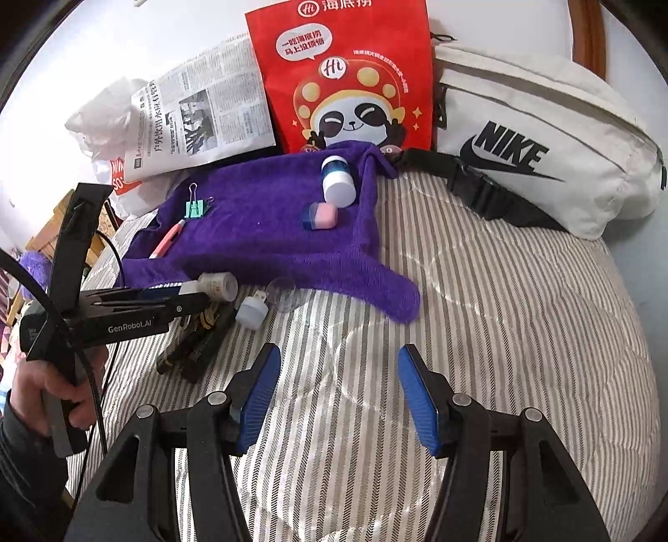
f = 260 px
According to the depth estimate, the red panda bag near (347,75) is 0.252 metres from the camera.
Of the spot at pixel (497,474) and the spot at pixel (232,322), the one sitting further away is the spot at pixel (232,322).
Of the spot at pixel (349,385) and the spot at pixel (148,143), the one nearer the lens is the spot at pixel (349,385).
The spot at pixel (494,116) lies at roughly 0.212 metres from the camera.
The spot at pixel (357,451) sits 0.142 metres from the camera.
